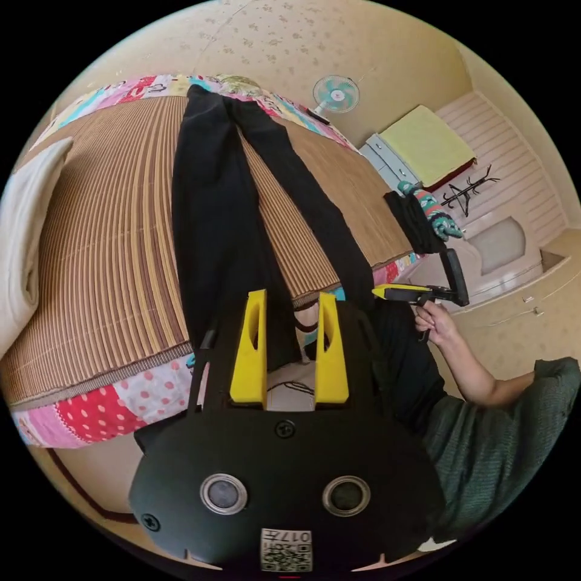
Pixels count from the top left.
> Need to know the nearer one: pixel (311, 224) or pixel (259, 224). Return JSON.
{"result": "pixel (259, 224)"}
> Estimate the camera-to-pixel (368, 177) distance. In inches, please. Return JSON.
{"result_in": 32.6}
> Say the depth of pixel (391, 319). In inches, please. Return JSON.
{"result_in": 19.4}
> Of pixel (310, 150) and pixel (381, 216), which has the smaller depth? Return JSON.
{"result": "pixel (310, 150)"}
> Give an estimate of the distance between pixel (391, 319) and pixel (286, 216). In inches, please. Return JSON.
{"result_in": 17.3}
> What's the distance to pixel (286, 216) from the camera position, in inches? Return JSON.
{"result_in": 12.4}
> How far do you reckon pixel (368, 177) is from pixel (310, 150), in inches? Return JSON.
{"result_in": 20.0}
